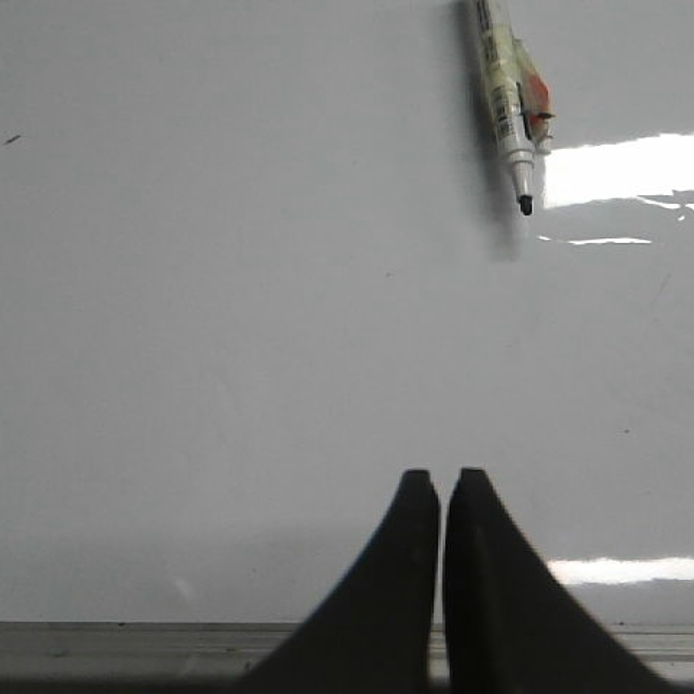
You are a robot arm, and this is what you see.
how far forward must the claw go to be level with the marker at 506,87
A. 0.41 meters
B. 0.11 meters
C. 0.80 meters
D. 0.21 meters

D.

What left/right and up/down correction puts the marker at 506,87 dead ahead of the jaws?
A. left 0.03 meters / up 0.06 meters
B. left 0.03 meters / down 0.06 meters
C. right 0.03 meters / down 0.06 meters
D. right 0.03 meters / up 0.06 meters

D.

